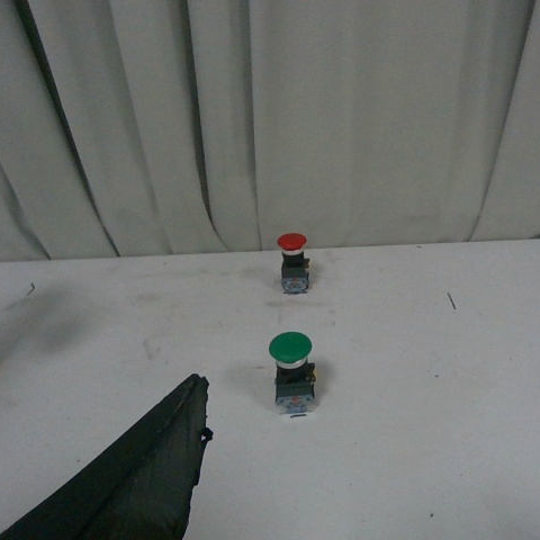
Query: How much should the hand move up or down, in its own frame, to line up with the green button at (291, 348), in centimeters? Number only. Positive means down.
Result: 18.4
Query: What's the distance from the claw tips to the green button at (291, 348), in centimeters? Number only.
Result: 30.2
